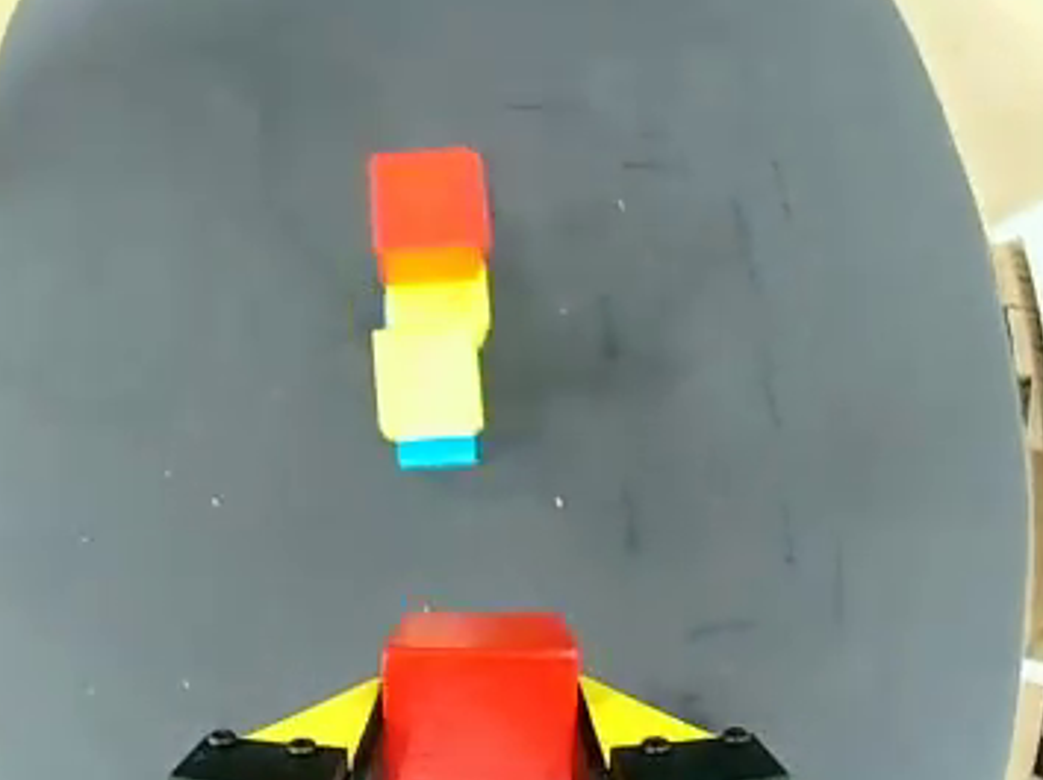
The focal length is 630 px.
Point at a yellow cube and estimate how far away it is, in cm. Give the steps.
Pixel: (428, 378)
Edges: (424, 331), (431, 437)
Apparent span = √((431 - 424)² + (437 - 331)²) = 106 px
Actual span ≈ 3.2 cm
Depth = focal length · actual span / apparent span = 630 · 3.2 / 106 = 19.0 cm
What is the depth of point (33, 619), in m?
0.245
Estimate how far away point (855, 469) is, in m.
0.291
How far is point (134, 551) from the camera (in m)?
0.254
